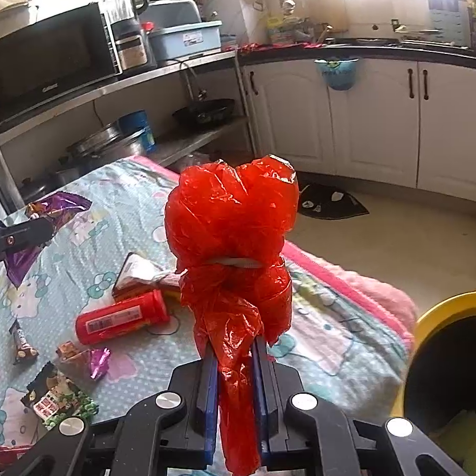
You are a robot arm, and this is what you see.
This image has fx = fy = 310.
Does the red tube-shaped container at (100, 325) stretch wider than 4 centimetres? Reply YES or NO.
NO.

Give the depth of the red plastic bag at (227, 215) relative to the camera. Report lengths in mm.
120 millimetres.

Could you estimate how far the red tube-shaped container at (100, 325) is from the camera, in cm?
26.4 centimetres.

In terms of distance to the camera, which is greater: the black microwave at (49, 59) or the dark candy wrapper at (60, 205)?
The black microwave.

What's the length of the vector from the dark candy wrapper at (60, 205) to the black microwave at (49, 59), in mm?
780 millimetres.

